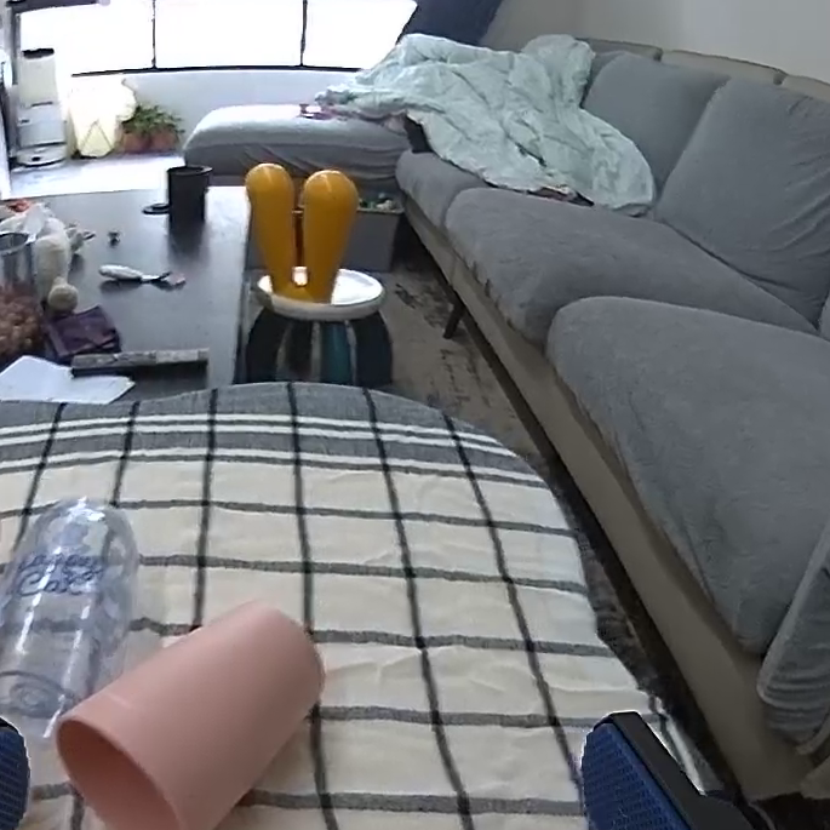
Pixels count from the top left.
The physical width of the pink cup @ (x=169, y=748) comes out to 0.07 metres.
